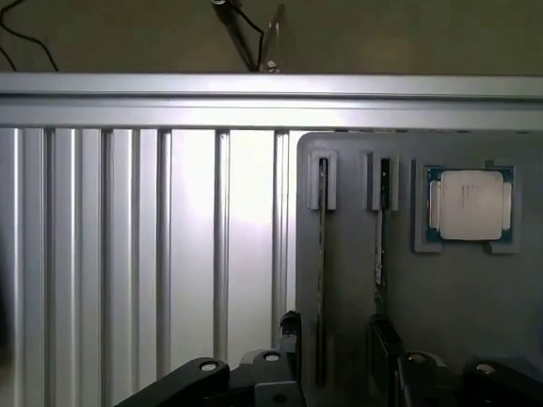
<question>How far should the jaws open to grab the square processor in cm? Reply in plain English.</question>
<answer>Roughly 5.0 cm.</answer>
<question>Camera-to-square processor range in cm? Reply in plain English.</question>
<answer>That's 22.2 cm.</answer>
